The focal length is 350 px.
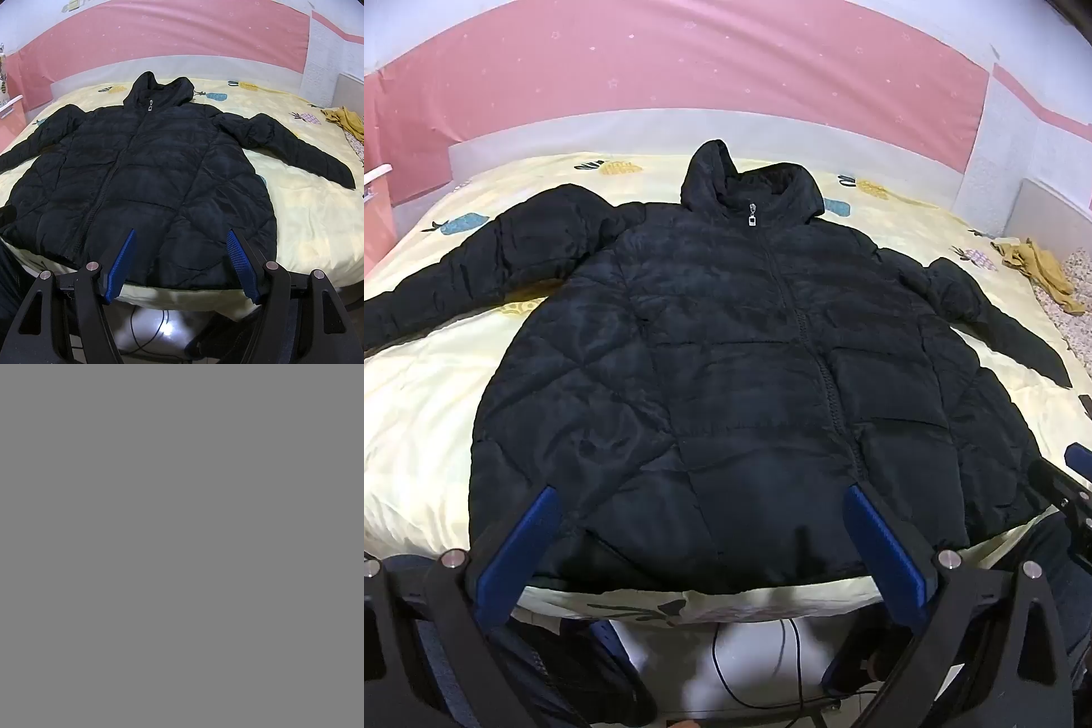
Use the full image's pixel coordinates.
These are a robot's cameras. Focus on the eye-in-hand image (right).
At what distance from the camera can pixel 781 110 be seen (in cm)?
76.3

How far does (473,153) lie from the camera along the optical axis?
0.693 m

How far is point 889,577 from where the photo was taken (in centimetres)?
7.1

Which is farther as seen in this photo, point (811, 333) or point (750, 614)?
point (811, 333)

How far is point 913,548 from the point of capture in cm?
6.9

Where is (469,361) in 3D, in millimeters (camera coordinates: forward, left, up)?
(254, 238, 6)

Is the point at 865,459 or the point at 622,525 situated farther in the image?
the point at 865,459

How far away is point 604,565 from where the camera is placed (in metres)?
0.146

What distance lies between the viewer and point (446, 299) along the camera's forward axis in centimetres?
28.9

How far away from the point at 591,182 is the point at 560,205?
38.5cm

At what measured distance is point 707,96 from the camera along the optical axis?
28.52 inches

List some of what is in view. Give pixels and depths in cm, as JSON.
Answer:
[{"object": "black hooded puffer jacket", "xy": [716, 358], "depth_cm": 26.0}]

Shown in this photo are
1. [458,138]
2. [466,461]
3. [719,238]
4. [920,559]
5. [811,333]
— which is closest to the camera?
[920,559]

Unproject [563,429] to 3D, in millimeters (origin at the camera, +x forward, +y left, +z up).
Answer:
(194, 102, -41)

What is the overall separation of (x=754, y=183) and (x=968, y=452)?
604mm

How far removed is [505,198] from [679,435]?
717 mm

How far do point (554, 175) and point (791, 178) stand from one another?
1.857 ft

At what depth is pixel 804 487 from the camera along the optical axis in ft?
0.621
